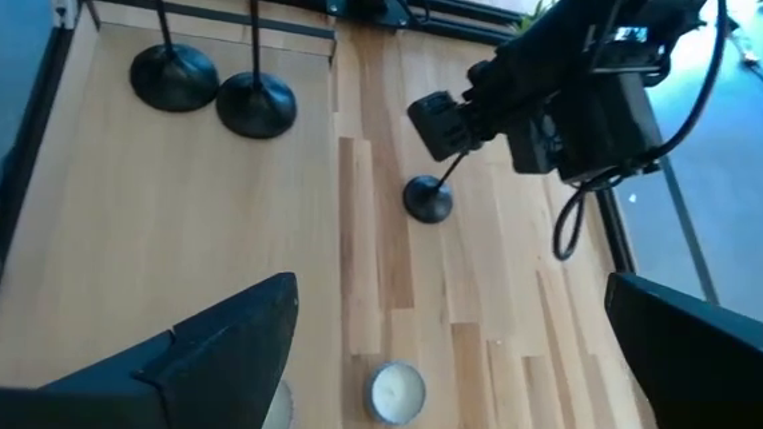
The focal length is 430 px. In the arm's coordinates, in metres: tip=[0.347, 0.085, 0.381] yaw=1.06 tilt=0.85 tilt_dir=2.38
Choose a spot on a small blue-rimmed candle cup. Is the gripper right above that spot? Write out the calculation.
Small blue-rimmed candle cup: pixel (394, 386)
Where the gripper would land: (327, 393)
Offset right in the picture ≈ 0.067 m
Offset up in the picture ≈ 0.007 m
Picture right, in the arm's axes = (cos(yaw), sin(yaw)) = (cos(1.06), sin(1.06)) = (0.489, 0.872)
Picture up, in the arm's axes = (-sin(yaw), cos(yaw)) = (-0.872, 0.489)
Move = offset right × picture right + offset up × picture up = 0.067 × (0.489, 0.872) + 0.007 × (-0.872, 0.489) = (0.027, 0.062) m
Goal = tip + move = (0.347, 0.085) + (0.027, 0.062) = (0.374, 0.147) m
Distance to move = √(0.027² + 0.062²) = 0.068 m
Lined up (within 0.02 m)? 0.068 ≥ 0.02, so no
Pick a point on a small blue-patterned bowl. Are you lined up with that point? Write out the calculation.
Small blue-patterned bowl: pixel (382, 416)
Where the gripper would land: (327, 393)
Offset right in the picture ≈ 0.053 m
Offset up in the picture ≈ -0.022 m
Picture right, in the arm's axes = (cos(yaw), sin(yaw)) = (cos(1.06), sin(1.06)) = (0.489, 0.872)
Picture up, in the arm's axes = (-sin(yaw), cos(yaw)) = (-0.872, 0.489)
Move = offset right × picture right + offset up × picture up = 0.053 × (0.489, 0.872) + (-0.022) × (-0.872, 0.489) = (0.045, 0.035) m
Goal = tip + move = (0.347, 0.085) + (0.045, 0.035) = (0.392, 0.120) m
Distance to move = √(0.045² + 0.035²) = 0.057 m
Lined up (within 0.02 m)? 0.057 ≥ 0.02, so no
